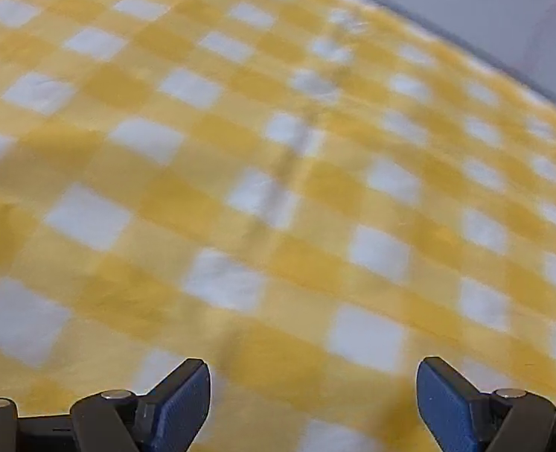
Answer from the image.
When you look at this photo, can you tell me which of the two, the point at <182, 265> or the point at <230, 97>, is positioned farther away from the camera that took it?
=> point at <230, 97>
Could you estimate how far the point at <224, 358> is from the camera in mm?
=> 201
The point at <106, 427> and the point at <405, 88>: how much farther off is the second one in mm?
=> 291
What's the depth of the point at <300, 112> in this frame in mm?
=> 317
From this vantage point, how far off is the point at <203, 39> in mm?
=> 333
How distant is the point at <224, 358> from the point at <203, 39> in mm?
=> 213
